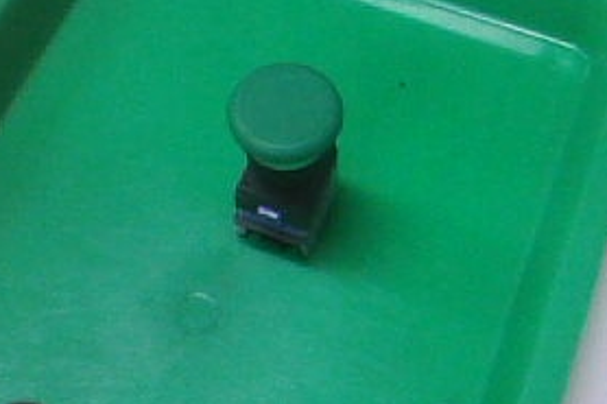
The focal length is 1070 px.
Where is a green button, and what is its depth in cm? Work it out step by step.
Position in the image: (284, 108)
Endpoints: (230, 116), (341, 116)
Size in the image = 341 − 230 = 111 px
Real size ≈ 3.6 cm
Distance from the camera = focal length × real size / size in the image = 1070 × 3.6 / 111 = 34.7 cm
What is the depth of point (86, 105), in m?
0.433
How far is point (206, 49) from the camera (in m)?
0.449
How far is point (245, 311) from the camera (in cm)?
39.2
